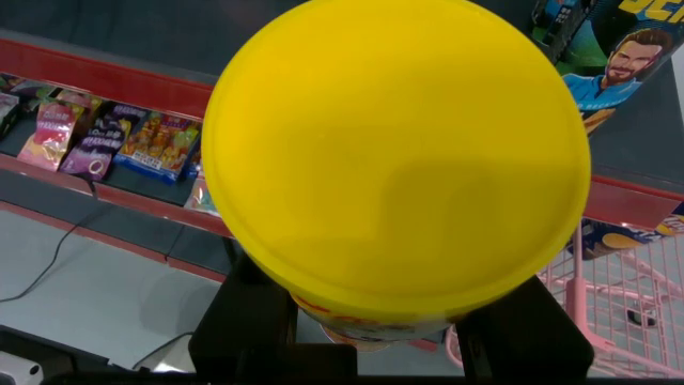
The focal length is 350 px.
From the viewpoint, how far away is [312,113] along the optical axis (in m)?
0.08

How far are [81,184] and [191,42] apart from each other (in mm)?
623

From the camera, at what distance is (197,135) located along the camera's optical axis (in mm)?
800

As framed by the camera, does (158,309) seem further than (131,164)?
Yes

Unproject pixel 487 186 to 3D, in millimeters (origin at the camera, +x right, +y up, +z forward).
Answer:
(30, 2, 70)

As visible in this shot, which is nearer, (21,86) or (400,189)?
(400,189)

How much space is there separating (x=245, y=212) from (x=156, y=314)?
128.4 cm

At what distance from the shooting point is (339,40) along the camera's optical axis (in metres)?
0.08

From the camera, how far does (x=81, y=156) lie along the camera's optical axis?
0.80 m

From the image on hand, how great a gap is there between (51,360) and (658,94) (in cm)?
61.7

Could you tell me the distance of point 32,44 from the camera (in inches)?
14.74

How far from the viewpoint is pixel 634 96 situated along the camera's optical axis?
1.025 feet

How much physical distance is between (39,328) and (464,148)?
154.8 cm

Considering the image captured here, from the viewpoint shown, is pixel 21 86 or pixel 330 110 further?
pixel 21 86

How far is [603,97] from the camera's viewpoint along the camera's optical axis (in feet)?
0.77

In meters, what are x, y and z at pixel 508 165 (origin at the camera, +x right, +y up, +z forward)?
(0.035, 0.006, 0.072)

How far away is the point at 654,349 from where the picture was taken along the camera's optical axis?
1.05m

